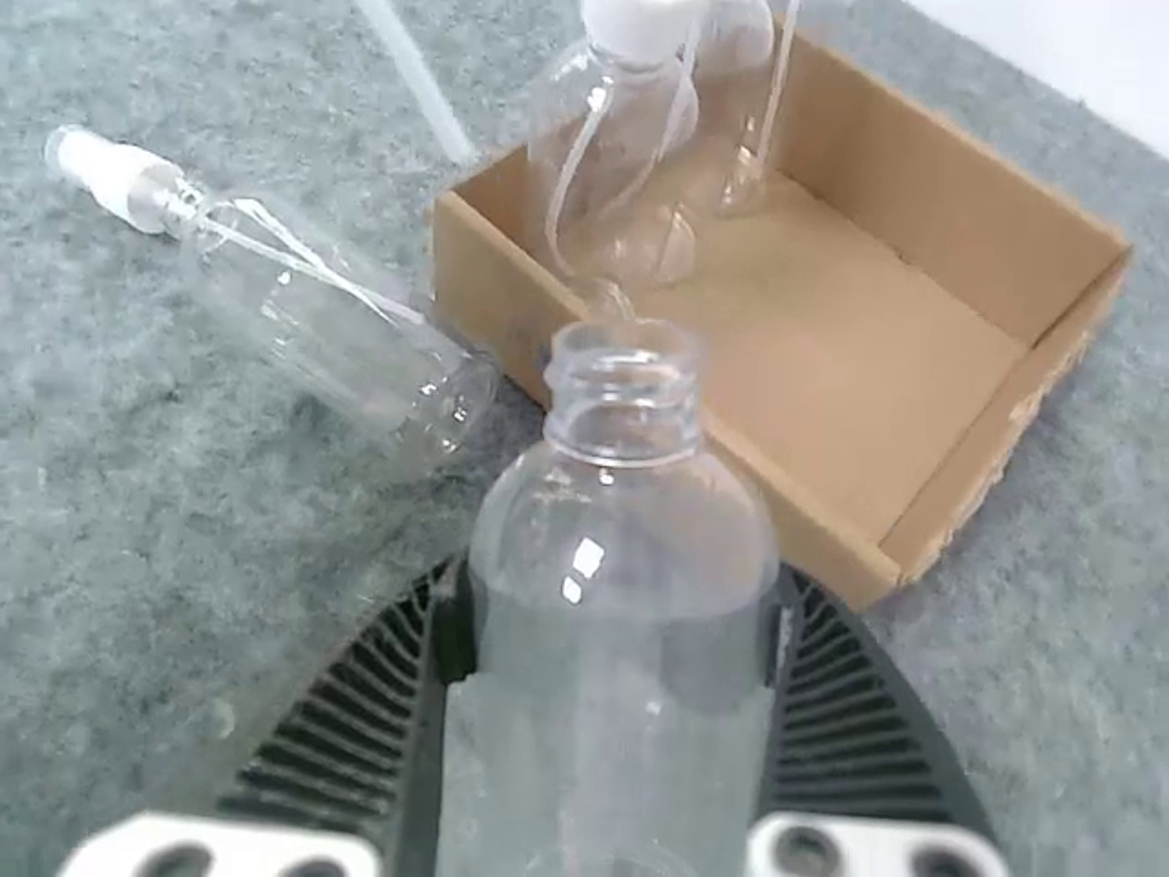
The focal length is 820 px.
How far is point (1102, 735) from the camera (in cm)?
23.8
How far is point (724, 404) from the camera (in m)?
0.271
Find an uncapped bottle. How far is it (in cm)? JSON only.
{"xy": [612, 519], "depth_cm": 11.4}
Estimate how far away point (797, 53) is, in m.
0.282
